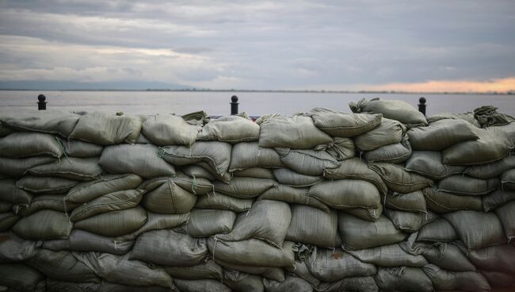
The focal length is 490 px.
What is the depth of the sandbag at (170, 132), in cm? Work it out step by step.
Endpoints: (141, 129), (199, 129)
Physical span ≈ 36.4 cm
Span in the image = 199 - 141 = 58 px
Depth = focal length × physical span / span in the image = 490 × 36.4 / 58 = 307.5 cm
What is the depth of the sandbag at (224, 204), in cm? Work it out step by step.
Endpoints: (197, 199), (251, 206)
Physical span ≈ 34.2 cm
Span in the image = √((251 - 197)² + (206 - 199)²) = 54 px
Depth = focal length × physical span / span in the image = 490 × 34.2 / 54 = 310.3 cm
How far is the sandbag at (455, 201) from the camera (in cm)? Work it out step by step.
Endpoints: (424, 195), (482, 208)
Physical span ≈ 38.5 cm
Span in the image = √((482 - 424)² + (208 - 195)²) = 59 px
Depth = focal length × physical span / span in the image = 490 × 38.5 / 59 = 319.7 cm
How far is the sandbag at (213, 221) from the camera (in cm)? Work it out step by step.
Endpoints: (186, 222), (234, 223)
Physical span ≈ 29.6 cm
Span in the image = √((234 - 186)² + (223 - 222)²) = 48 px
Depth = focal length × physical span / span in the image = 490 × 29.6 / 48 = 302.2 cm
